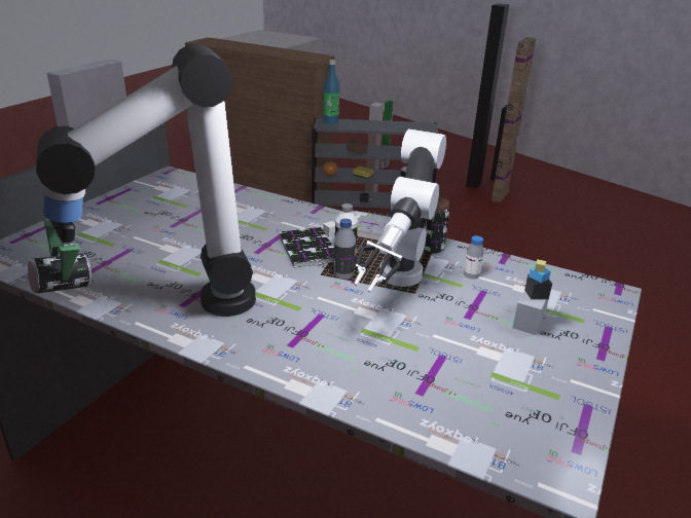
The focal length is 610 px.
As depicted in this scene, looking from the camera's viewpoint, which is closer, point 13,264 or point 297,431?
point 13,264

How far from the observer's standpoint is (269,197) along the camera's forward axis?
2.061 metres

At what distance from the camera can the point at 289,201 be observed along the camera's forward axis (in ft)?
6.685

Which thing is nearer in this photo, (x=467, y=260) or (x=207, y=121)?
(x=207, y=121)

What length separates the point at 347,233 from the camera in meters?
1.566

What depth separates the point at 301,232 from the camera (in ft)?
5.954

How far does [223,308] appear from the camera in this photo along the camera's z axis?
144.0cm

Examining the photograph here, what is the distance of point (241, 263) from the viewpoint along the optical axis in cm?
140.8

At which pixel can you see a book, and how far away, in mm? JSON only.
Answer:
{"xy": [307, 247], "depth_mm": 1739}

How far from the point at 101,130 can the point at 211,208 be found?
0.919 ft

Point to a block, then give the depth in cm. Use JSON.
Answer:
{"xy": [530, 313], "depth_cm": 141.8}

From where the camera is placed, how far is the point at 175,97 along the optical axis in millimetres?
1188

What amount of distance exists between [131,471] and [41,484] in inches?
10.59

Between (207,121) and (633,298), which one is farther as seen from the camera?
(633,298)

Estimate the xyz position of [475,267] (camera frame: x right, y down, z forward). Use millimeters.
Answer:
(347, 23, 1629)

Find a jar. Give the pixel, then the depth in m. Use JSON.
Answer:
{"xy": [436, 227], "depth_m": 1.713}

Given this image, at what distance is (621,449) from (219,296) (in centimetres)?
155.1

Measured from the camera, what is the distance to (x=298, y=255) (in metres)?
1.696

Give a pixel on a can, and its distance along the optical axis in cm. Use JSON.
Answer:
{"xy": [51, 274], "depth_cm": 126.6}

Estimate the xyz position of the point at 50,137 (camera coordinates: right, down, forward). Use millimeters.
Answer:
(-559, -231, 1159)

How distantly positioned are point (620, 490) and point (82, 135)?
189.7cm
